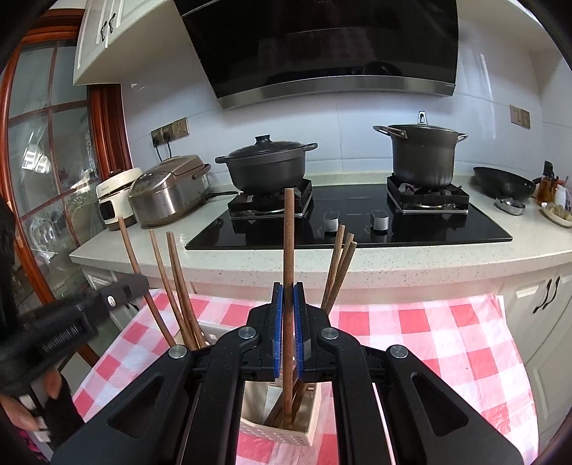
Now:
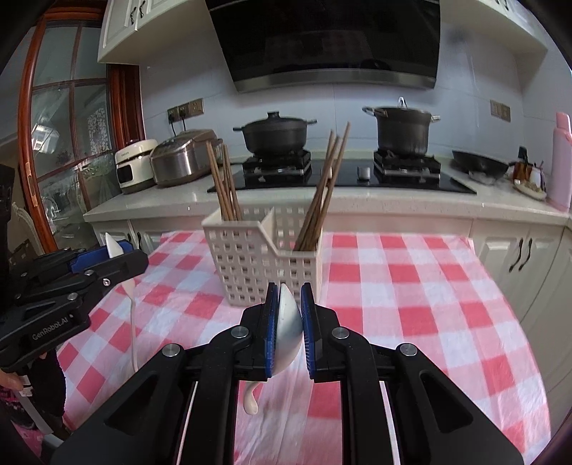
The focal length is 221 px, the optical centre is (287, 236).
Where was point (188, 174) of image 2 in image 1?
[172, 213]
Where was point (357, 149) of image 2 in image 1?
[367, 171]
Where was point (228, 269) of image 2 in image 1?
hidden
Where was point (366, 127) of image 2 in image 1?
[376, 144]
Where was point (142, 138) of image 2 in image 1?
[128, 164]
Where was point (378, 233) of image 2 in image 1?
[395, 305]
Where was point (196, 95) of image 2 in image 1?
[181, 113]
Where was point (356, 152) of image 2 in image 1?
[366, 175]
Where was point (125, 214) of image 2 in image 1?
[106, 264]
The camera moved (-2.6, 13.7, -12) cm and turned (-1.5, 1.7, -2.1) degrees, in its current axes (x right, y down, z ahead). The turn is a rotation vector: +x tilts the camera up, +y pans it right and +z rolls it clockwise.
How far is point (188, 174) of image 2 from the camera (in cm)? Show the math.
Same point in image 1: (172, 213)
Lens distortion: too large to triangulate
Depth by eye ≈ 80.5 cm
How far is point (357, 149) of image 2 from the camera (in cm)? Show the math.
Same point in image 1: (367, 171)
Lens distortion: too large to triangulate
Depth by eye ≈ 95.6 cm
